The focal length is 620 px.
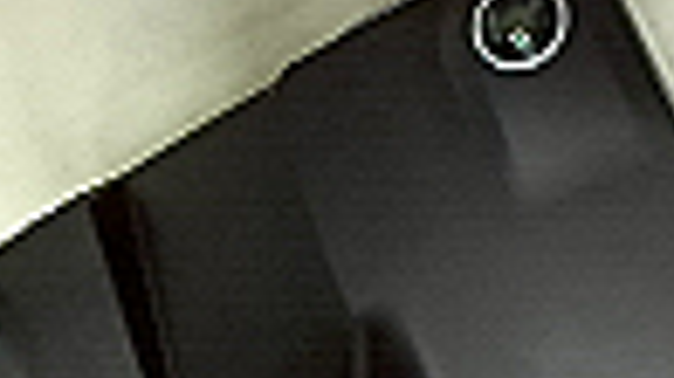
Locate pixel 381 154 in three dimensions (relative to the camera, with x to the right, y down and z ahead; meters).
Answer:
(0.030, -0.023, 0.418)

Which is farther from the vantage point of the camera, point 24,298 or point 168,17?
point 168,17

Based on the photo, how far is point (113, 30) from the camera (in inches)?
33.48

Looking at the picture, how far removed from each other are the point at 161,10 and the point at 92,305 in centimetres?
44.5

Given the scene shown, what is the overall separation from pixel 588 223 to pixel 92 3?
737 mm

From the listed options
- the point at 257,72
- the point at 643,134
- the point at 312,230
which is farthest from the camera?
the point at 257,72

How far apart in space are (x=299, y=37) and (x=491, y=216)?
436 millimetres

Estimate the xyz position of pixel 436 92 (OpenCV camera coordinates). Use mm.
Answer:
(64, -61, 406)

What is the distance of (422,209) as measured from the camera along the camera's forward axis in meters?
0.405

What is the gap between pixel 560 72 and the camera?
37.8cm

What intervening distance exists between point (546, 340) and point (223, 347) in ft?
0.856

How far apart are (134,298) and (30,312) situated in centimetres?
11.0

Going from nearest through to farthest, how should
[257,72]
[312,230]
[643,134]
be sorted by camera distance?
[643,134], [312,230], [257,72]

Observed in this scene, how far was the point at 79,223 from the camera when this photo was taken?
53.8cm

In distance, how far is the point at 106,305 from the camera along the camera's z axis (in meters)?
0.519

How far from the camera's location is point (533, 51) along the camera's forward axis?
38.0cm

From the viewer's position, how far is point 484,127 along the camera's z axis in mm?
394

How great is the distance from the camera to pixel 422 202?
406mm

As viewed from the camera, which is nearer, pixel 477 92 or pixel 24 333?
pixel 477 92

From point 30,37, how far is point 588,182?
819 mm

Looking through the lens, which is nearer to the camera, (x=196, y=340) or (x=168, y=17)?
(x=196, y=340)

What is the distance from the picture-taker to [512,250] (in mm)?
384

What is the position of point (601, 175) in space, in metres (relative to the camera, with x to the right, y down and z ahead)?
(0.155, -0.008, 0.369)
